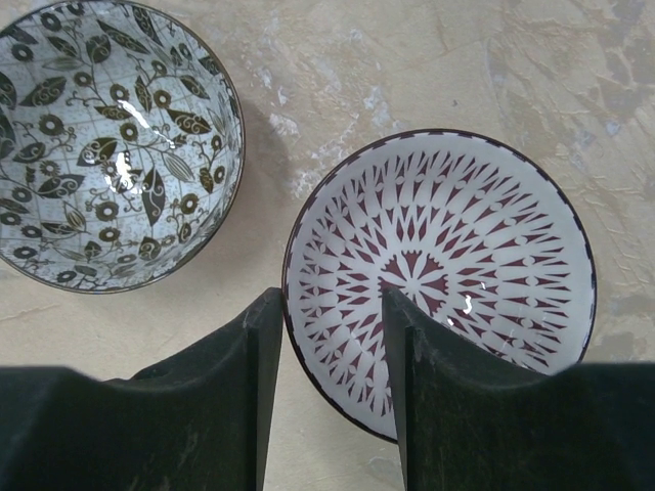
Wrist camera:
Panning which way, right or left, would be sensible if you want the brown-white lattice bowl at pixel x=121, y=127 centred in the shot?
left
Which side of the image centre has room free of the brown-white lattice bowl at pixel x=121, y=127, left or right?
right
